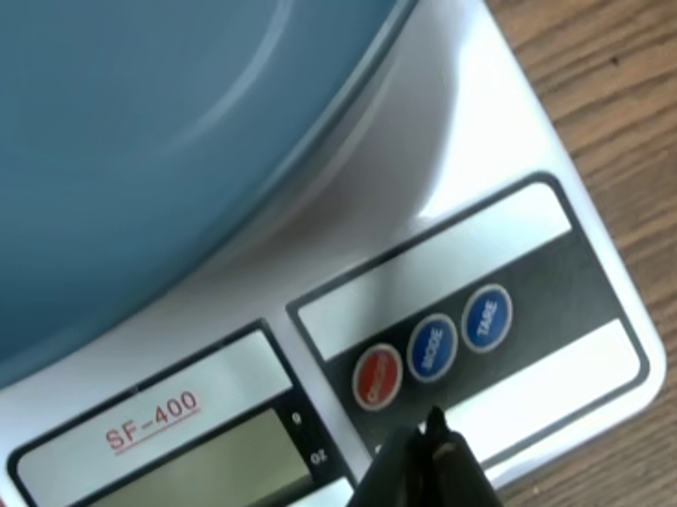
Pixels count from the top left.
Along the camera's viewing axis, the point at 390,256 is 0.137 metres out.
The direct distance between the point at 446,111 and the scale at 571,377 works out to 0.068 metres.
The scale at 571,377 lies at roughly 0.133 metres from the camera.
